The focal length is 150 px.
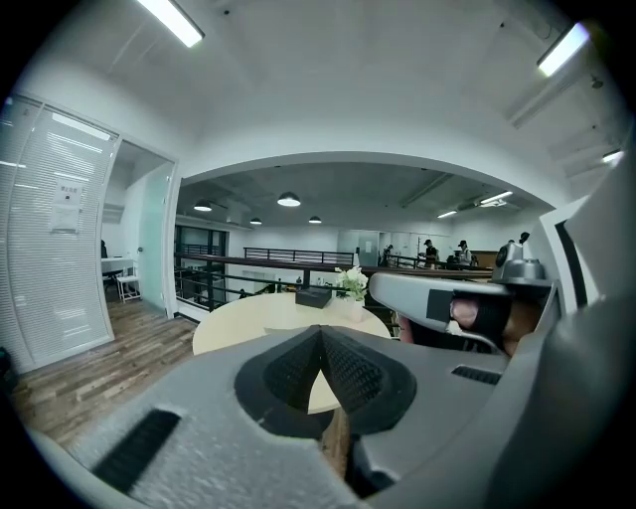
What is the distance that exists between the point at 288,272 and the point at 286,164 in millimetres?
4954

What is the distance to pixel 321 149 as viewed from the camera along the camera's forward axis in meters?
1.34

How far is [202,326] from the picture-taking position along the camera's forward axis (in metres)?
0.56

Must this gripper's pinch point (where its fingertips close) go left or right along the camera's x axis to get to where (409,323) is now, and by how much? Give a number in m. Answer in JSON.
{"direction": "right", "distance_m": 0.073}

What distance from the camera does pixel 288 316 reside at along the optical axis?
2.657ft

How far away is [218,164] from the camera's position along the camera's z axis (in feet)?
5.08

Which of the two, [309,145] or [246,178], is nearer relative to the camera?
[309,145]

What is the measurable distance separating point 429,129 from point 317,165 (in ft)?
9.03

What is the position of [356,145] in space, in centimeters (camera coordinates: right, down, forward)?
(37.7, -105.2, 128.2)

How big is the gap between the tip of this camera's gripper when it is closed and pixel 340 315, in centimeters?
84.2

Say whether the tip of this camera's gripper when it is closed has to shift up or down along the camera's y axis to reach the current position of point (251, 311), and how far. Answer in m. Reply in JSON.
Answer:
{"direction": "down", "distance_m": 0.301}

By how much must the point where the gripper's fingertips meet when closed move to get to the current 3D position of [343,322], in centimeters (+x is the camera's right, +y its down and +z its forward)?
(13.3, 34.5, 67.8)

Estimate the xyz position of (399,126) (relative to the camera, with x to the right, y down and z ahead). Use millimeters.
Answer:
(863, -1321, 1192)

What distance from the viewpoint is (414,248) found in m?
5.87

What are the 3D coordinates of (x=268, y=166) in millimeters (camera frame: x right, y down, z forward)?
(-587, -1016, 1600)

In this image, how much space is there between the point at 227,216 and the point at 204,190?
1.14m

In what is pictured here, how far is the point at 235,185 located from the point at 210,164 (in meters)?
3.28

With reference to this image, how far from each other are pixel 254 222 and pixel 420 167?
5.66 metres

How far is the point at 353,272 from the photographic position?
0.78 metres

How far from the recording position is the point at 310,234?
6.15m

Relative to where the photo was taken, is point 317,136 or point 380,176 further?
point 380,176

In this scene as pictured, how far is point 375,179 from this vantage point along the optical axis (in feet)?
13.08

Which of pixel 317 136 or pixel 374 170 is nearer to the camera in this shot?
pixel 317 136

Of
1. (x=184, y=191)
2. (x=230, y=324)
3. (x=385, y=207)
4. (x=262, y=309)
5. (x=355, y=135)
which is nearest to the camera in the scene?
(x=230, y=324)

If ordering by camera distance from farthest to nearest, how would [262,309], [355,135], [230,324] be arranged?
[355,135] > [262,309] > [230,324]

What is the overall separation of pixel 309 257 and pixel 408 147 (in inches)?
211.71

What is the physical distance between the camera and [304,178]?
4.14 m
